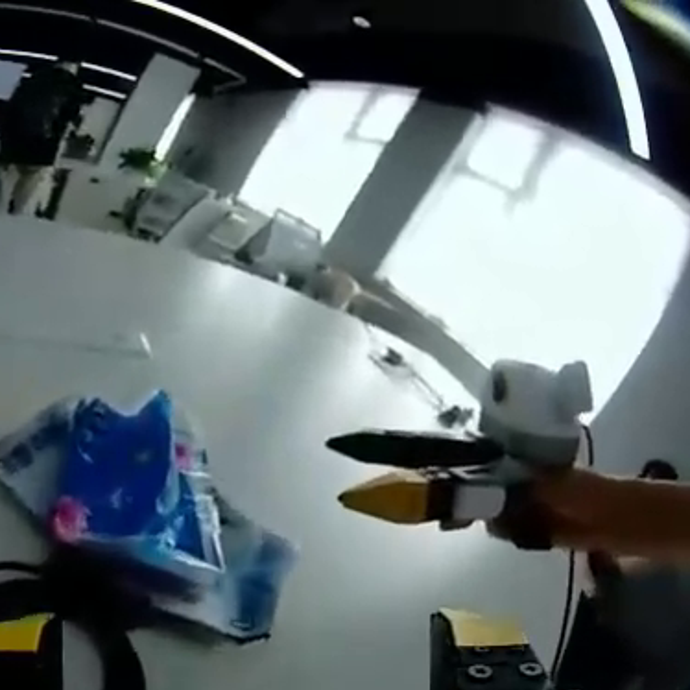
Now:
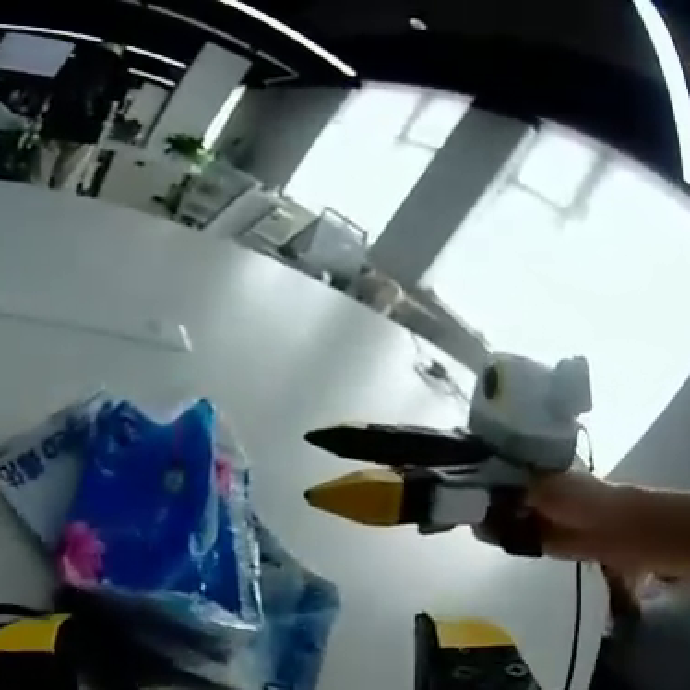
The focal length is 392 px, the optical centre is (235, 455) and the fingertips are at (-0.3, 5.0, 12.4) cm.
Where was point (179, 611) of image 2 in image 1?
[152, 560]
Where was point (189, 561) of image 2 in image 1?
[157, 520]
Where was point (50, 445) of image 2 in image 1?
[37, 439]
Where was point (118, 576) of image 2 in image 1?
[101, 535]
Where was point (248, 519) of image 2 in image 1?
[207, 490]
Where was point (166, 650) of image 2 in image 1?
[145, 591]
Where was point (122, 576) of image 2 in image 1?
[104, 535]
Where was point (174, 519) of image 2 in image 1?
[143, 489]
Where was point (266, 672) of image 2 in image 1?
[232, 611]
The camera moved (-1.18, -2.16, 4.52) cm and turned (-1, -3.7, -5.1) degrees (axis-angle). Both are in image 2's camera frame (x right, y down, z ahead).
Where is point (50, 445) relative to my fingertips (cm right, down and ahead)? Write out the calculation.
Match in image 1: (37, 439)
Lens distortion: too large to triangulate
Depth by eye ≈ 21.3 cm
Right of the camera ≈ -10.9 cm
Down from the camera ≈ -0.6 cm
From the fingertips = (right, down, depth) − fingertips = (-10.9, -0.6, 21.3) − (-0.3, 5.0, 12.4) = (-10.6, -5.6, 8.9) cm
If I closed now, would that point be between the fingertips? no
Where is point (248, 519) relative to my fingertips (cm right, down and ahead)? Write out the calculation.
Match in image 1: (207, 490)
Lens distortion: small
Corrected for the turn = (207, 490) rotated by (1, 3.7, 5.1) degrees = (230, 482)
Parallax in y = 482 − 519 = -37 px
Pixels from centre = 482 − 455 = 27 px
Depth = (focal length × move down − pixels from centre × move ahead) ÷ parallax = (392 × (-2.16) − 27 × 4.52) ÷ (-37) = (-846.72 − 122.04) ÷ (-37) = -968.76 ÷ (-37) = 26.2 cm
Right of the camera = (x − centre x) × depth ÷ focal length = (248 − 235) × 26.2 ÷ 392 = 0.9 cm
Down from the camera = (y − centre y) × depth ÷ focal length = (519 − 455) × 26.2 ÷ 392 = 4.3 cm
From the fingertips = (right, down, depth) − fingertips = (0.9, 4.3, 26.2) − (-0.3, 5.0, 12.4) = (1.2, -0.7, 13.8) cm
If I closed now, would that point be between the fingertips? no
